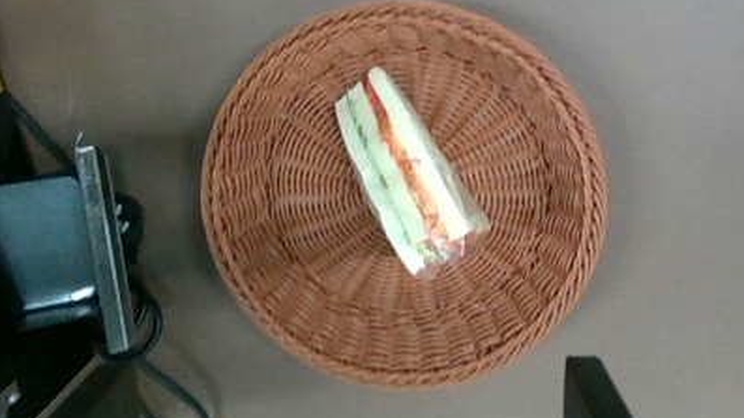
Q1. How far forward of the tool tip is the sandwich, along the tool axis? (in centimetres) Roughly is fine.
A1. 28

